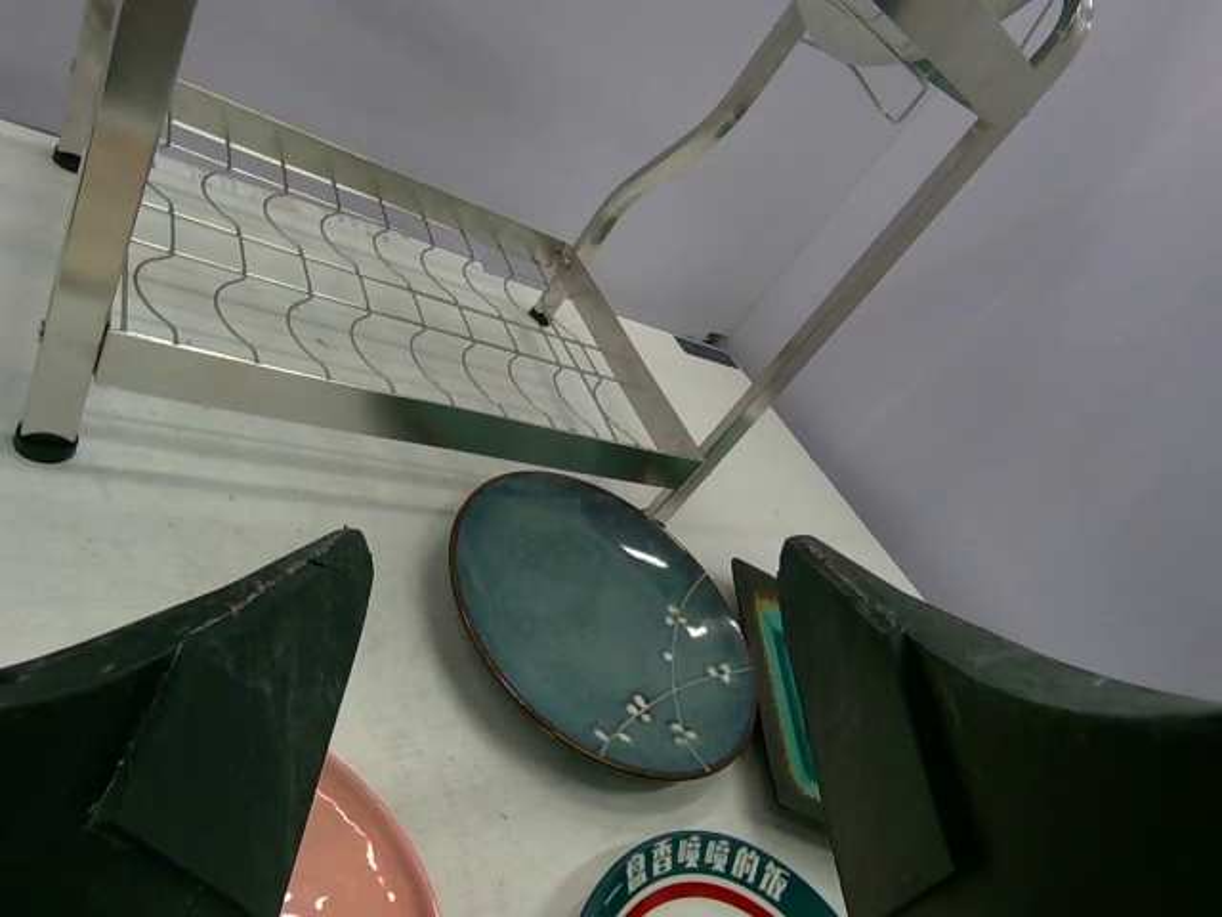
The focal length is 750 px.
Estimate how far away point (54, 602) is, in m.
0.290
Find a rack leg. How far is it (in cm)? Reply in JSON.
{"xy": [79, 335], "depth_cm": 30.2}
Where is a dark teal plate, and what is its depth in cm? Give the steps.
Location: (596, 619)
Opposite edges: (472, 496), (734, 758)
Span in pixels = sqrt((734 - 472)^2 + (758 - 496)^2) = 371 px
Actual span ≈ 20.6 cm
Depth = focal length * actual span / span in pixels = 750 * 20.6 / 371 = 41.6 cm
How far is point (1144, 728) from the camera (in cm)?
4.9
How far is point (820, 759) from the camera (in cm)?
12.1
